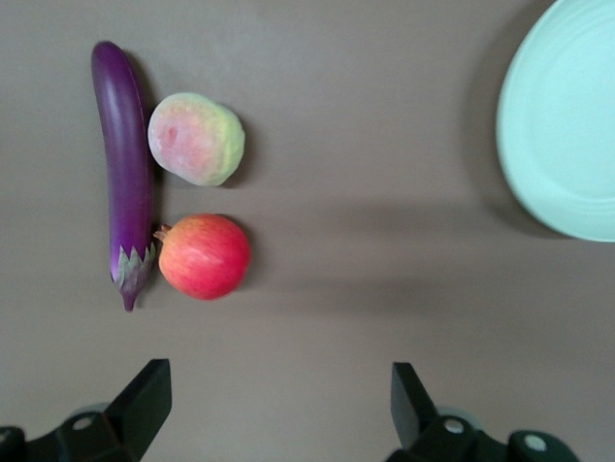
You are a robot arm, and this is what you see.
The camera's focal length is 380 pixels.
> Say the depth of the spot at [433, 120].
Approximately 340 mm.
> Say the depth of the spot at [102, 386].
Approximately 432 mm.
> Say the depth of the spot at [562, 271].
Approximately 370 mm.
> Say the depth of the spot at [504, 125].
Approximately 319 mm.
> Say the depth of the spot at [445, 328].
Approximately 393 mm.
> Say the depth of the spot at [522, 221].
Approximately 359 mm.
